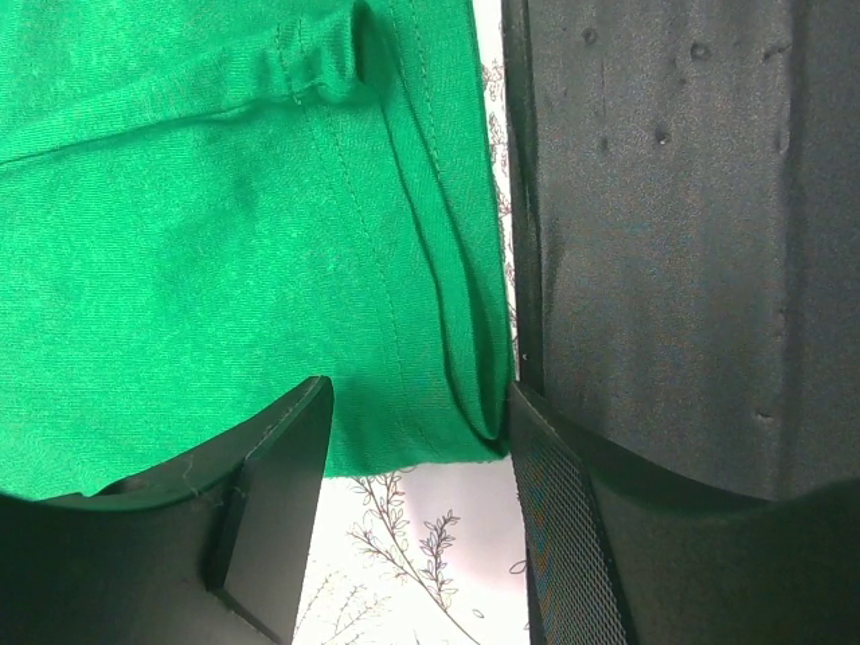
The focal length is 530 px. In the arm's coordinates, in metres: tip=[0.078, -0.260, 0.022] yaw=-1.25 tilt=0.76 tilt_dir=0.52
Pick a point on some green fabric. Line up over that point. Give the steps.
Green fabric: pixel (249, 207)
Spot straight below the gripper: (415, 390)
Offset right in the image: about -0.049 m
Offset up in the image: about 0.052 m
Image right, in the arm's axes = (cos(yaw), sin(yaw)) = (cos(-1.25), sin(-1.25)) = (0.315, -0.949)
Image up, in the arm's axes = (-sin(yaw), cos(yaw)) = (0.949, 0.315)
Move = offset right * image right + offset up * image up = -0.049 * (0.315, -0.949) + 0.052 * (0.949, 0.315) = (0.034, 0.063) m
Goal = tip + move = (0.078, -0.260) + (0.034, 0.063) = (0.112, -0.197) m
Distance to move = sqrt(0.034^2 + 0.063^2) = 0.072 m
Lined up already (within 0.02 m)? 0.072 >= 0.02, so no
